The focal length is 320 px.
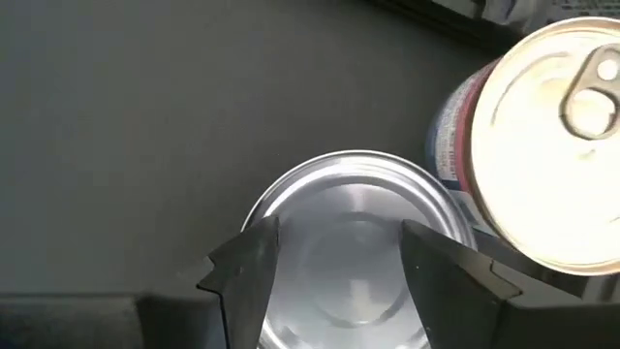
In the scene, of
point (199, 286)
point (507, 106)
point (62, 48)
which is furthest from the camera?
point (62, 48)

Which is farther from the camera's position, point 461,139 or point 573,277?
point 573,277

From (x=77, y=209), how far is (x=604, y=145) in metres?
0.18

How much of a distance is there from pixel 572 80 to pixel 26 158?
192mm

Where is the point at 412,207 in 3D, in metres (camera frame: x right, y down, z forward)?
(0.033, 0.010, 0.103)

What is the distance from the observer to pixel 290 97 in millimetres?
129

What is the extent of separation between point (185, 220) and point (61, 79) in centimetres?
7.3

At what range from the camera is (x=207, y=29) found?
12.6cm

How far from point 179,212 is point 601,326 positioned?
0.13m

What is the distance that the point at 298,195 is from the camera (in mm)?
101

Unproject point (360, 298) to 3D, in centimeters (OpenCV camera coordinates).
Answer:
(1.7, 4.2, 10.8)

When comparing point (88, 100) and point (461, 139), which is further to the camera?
point (88, 100)

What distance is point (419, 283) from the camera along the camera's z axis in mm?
89

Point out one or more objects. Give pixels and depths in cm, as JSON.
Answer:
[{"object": "pull-tab tin", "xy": [552, 145], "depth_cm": 9.3}, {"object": "silver-topped tin", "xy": [354, 242], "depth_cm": 10.6}]

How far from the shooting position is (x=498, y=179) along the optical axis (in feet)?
0.30

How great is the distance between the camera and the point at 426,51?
13.3 cm

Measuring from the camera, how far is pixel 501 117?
92 millimetres

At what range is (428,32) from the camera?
13.2 cm
